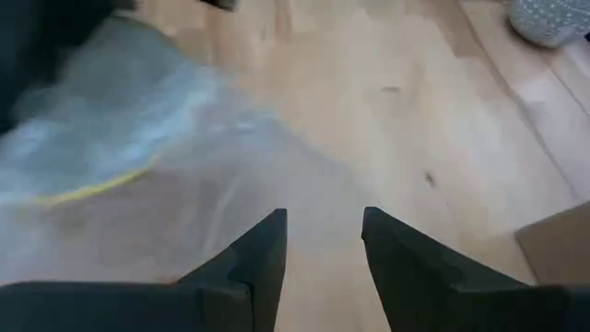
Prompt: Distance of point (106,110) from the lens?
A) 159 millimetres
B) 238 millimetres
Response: B)

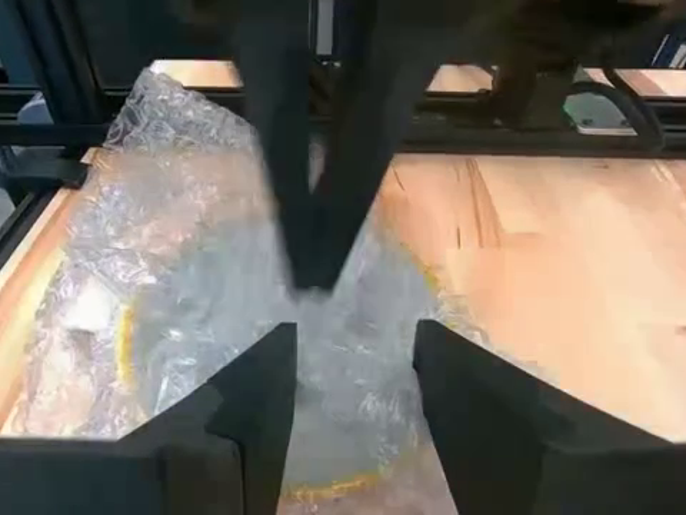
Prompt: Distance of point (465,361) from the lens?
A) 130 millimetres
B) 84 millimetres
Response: B)

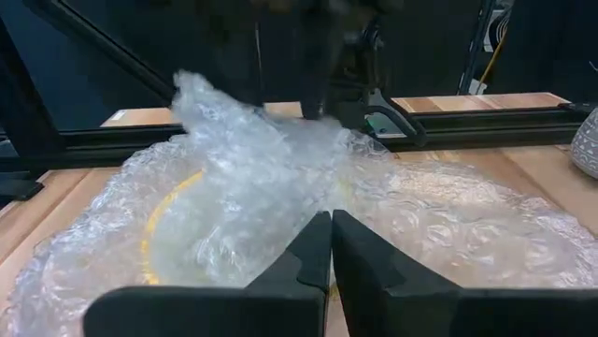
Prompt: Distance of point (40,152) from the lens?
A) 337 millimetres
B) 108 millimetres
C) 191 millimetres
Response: A)

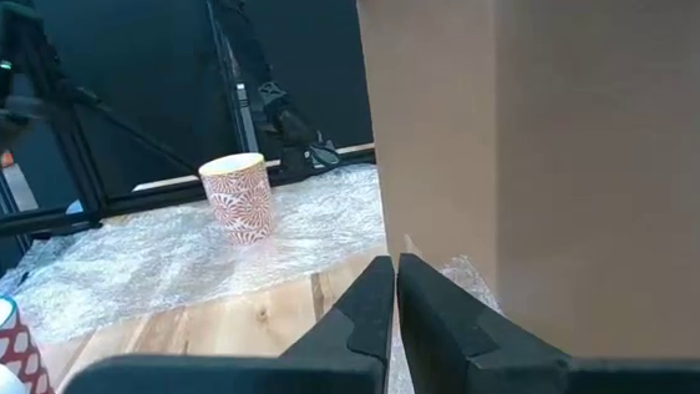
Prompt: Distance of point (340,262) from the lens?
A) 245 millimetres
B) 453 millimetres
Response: B)

